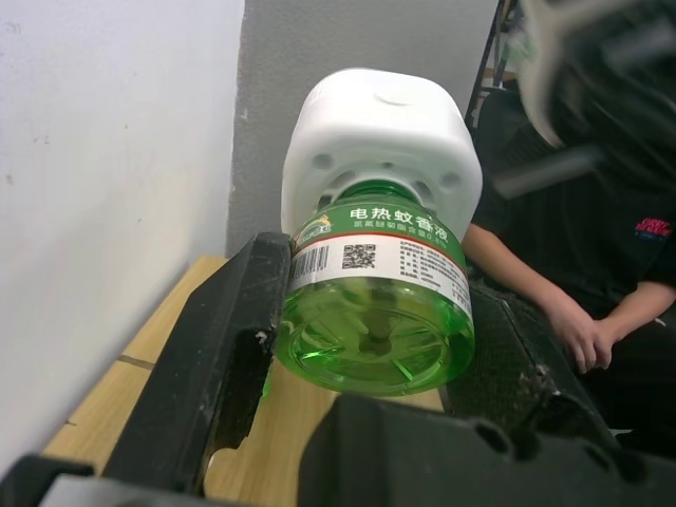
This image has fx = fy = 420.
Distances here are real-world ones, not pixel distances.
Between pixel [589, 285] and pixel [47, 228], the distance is 93.3cm.
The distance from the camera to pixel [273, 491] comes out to 26.1cm.
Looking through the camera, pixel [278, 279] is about 7.1cm away.
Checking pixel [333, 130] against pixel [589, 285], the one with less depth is pixel [333, 130].
